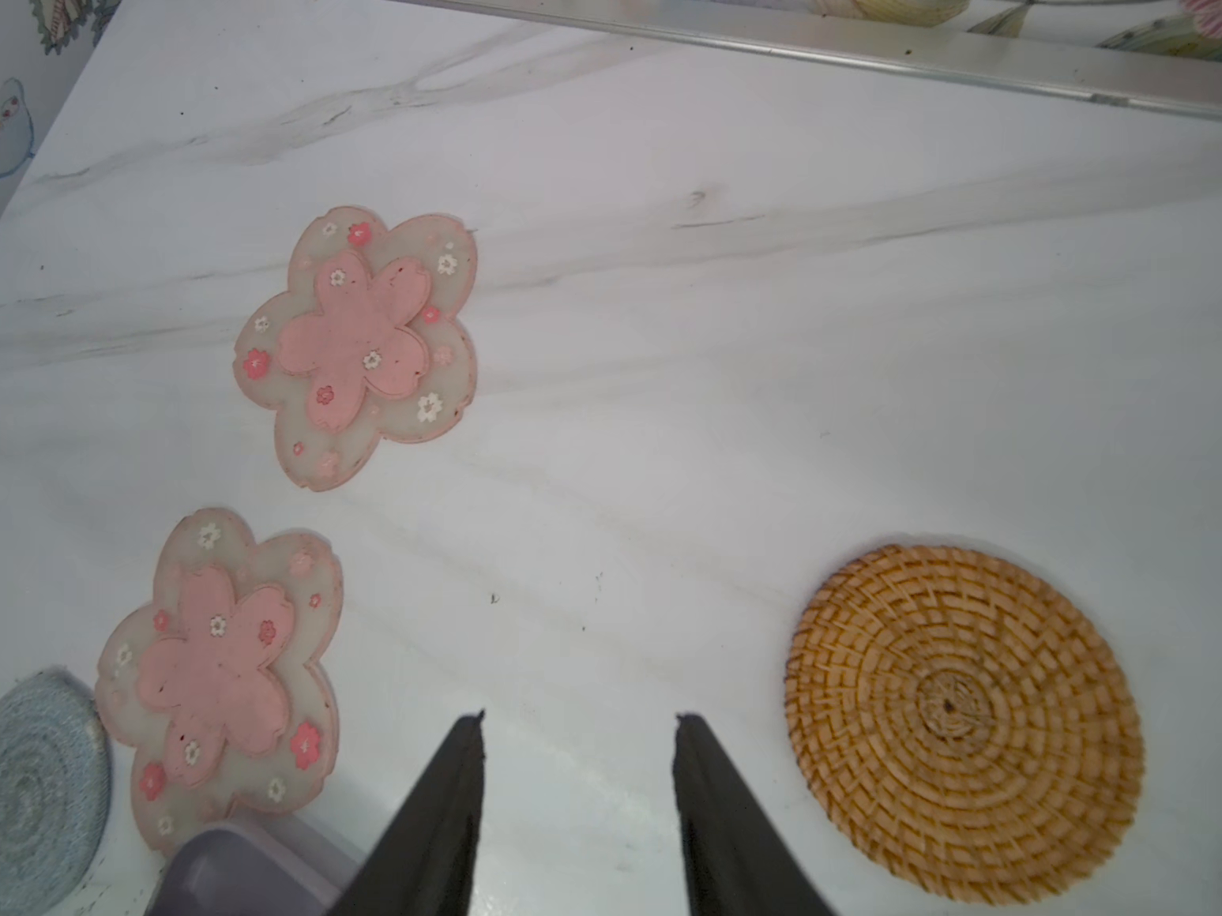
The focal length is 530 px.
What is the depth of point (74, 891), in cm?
26.5
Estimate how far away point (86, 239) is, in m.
0.369
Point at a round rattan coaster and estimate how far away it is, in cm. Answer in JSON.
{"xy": [966, 735], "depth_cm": 18.1}
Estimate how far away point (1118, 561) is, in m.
0.183
